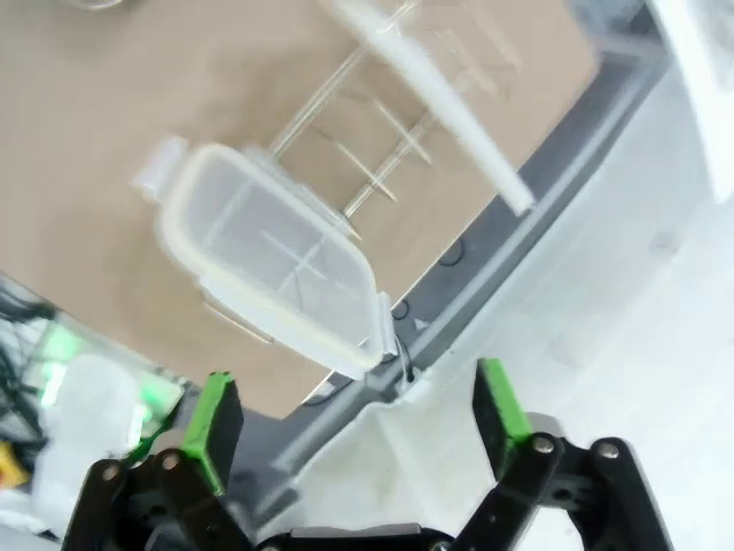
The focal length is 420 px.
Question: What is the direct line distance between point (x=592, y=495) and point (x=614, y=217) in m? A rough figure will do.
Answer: About 1.62 metres.

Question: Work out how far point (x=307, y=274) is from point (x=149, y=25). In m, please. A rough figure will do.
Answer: About 0.25 metres.

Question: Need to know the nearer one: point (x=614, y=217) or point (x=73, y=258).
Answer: Point (x=73, y=258).

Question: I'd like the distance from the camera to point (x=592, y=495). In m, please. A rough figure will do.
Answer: About 0.09 metres.

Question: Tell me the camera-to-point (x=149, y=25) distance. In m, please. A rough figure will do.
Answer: About 0.26 metres.

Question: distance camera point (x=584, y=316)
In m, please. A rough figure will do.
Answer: About 1.31 metres.

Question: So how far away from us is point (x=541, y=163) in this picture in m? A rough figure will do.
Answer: About 1.53 metres.

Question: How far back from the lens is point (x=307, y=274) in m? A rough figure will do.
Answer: About 0.30 metres.

